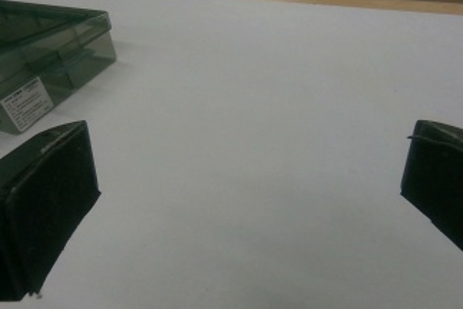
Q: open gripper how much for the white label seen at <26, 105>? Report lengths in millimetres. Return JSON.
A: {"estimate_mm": 33}
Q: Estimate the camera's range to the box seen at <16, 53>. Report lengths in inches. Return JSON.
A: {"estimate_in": 9.2}
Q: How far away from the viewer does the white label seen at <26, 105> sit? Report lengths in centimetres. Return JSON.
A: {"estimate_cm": 23.2}
